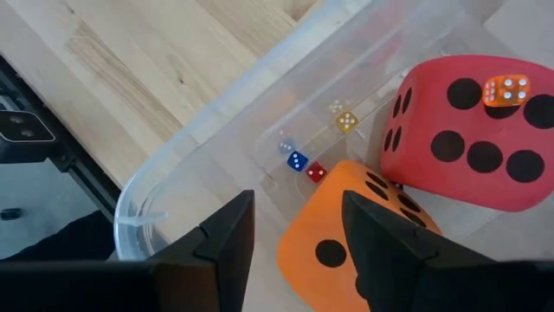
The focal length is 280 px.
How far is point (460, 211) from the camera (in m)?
0.227
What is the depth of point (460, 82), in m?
0.149
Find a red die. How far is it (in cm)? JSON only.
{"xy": [468, 151], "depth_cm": 14.8}
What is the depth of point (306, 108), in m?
0.248
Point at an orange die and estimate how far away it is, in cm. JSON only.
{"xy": [506, 90], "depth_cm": 13.2}
